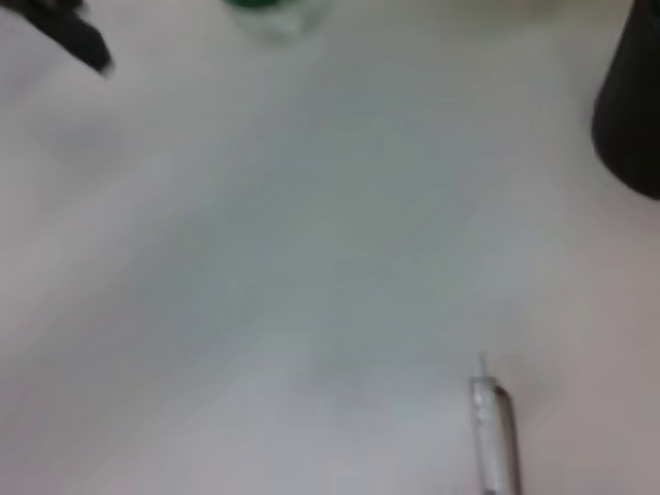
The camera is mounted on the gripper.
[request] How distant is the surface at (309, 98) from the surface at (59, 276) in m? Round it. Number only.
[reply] 0.15
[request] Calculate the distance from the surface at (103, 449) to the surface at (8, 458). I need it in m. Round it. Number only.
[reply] 0.05
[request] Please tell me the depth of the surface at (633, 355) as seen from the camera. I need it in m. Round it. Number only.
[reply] 0.26
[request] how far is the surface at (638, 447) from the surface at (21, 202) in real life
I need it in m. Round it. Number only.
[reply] 0.31
